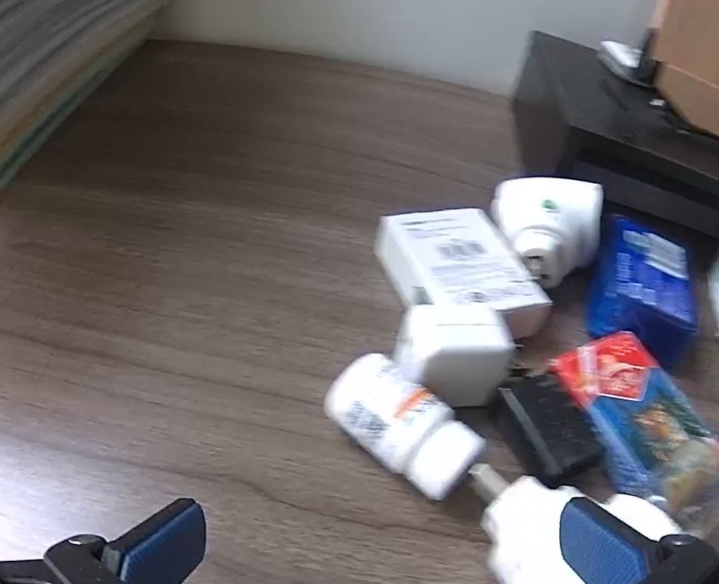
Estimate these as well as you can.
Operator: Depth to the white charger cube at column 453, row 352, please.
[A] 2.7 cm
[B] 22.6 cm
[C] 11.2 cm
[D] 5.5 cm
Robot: B
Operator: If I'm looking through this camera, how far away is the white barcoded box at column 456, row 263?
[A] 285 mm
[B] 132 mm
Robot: A
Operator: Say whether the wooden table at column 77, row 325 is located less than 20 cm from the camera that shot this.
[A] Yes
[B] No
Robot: B
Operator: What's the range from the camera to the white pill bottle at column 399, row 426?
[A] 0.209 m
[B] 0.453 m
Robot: A
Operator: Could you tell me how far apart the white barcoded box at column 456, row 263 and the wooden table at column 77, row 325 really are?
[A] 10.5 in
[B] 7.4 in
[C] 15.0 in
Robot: B
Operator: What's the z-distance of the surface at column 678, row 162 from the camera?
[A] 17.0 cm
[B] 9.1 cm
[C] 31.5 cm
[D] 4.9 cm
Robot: C
